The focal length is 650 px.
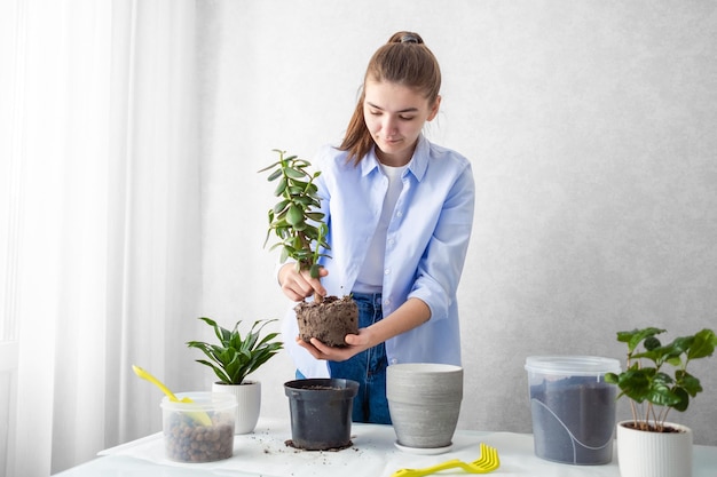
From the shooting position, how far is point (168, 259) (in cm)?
283

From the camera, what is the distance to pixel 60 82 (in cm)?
220

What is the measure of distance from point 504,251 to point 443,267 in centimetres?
93

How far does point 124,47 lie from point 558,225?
1803 mm

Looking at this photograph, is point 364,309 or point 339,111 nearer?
point 364,309

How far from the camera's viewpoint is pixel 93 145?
7.73 feet

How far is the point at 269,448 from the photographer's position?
4.27 ft

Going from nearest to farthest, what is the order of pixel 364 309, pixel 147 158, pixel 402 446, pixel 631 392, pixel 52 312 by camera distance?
pixel 631 392 → pixel 402 446 → pixel 364 309 → pixel 52 312 → pixel 147 158

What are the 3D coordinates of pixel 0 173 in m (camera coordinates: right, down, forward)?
(-1.11, -0.20, 2.03)

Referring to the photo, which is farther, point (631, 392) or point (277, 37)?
point (277, 37)

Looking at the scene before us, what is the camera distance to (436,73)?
175 centimetres

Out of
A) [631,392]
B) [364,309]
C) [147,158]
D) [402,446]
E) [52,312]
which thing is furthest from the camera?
[147,158]

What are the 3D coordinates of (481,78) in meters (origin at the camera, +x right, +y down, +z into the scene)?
(0.48, -0.63, 2.57)

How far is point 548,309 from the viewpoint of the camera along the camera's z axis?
2.47 metres

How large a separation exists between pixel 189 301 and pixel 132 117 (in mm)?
868

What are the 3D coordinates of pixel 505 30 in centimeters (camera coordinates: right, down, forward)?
(57, -81, 254)

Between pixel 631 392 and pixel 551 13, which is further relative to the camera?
pixel 551 13

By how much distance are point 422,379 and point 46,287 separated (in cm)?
144

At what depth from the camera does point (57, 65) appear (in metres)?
2.19

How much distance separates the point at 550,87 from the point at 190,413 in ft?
6.12

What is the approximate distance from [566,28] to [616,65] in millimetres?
238

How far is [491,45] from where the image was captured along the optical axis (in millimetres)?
2561

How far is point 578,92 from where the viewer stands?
2449 mm
